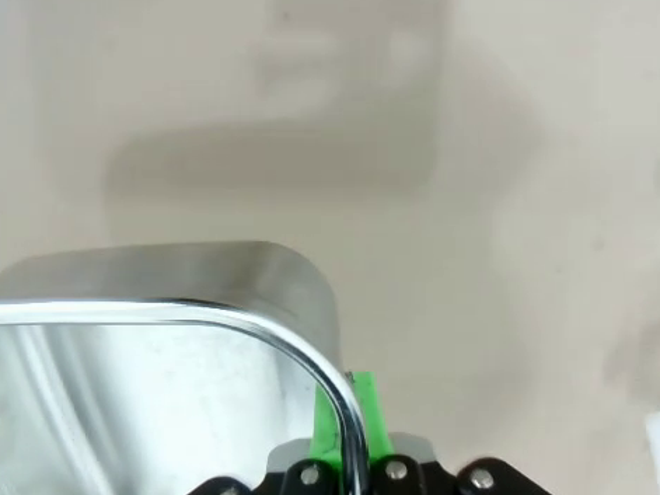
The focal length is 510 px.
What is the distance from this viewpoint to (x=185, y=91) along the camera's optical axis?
23.3cm

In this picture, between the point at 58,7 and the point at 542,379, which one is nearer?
the point at 58,7

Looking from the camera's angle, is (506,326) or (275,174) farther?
(506,326)

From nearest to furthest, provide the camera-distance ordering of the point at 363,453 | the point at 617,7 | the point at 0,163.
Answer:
the point at 363,453 → the point at 617,7 → the point at 0,163

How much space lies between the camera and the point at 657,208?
0.780 ft

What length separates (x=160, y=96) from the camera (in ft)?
0.767

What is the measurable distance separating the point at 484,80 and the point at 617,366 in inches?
7.52

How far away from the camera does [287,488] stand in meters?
0.096

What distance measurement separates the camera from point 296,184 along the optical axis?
0.247m

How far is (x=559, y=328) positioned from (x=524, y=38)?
15.9 cm

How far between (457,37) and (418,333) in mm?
155

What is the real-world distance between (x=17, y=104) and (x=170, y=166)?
10.0 centimetres

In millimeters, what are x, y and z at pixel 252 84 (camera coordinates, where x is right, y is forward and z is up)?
(-36, 230, 77)

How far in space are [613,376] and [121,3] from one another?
348 mm

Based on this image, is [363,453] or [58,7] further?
[58,7]

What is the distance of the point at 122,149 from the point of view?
0.244 meters

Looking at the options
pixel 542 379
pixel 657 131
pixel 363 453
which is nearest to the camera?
pixel 363 453

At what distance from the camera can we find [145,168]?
0.811 ft

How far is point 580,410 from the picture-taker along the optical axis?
0.942 feet

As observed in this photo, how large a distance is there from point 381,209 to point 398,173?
0.020m

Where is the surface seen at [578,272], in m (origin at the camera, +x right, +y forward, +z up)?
(0.135, 0.255, -0.012)

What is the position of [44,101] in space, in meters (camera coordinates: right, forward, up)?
(-0.152, 0.236, 0.081)

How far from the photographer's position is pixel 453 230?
0.823ft
